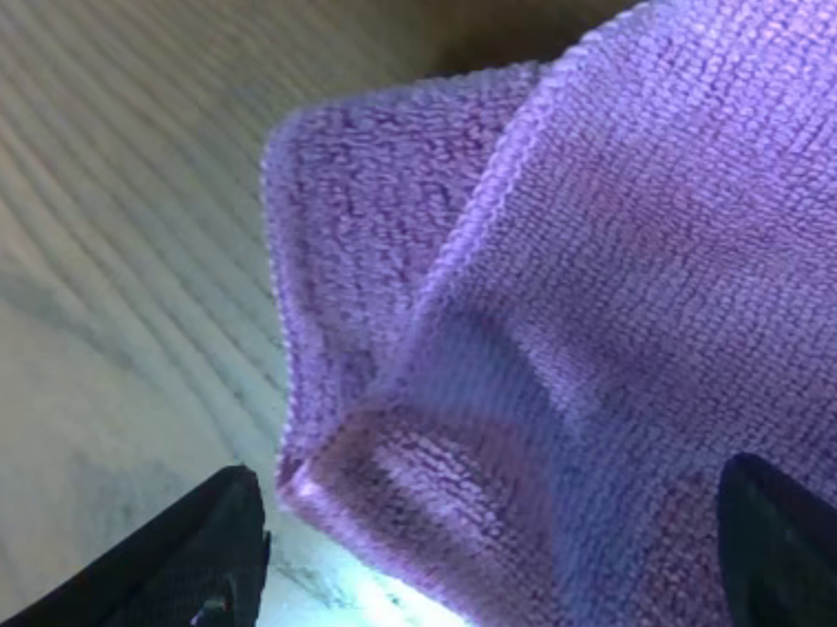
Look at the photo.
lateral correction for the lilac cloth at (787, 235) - right
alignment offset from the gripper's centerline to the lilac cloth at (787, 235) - right by 0.049 meters / up by 0.027 meters
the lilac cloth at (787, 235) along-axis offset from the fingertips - 0.032 meters
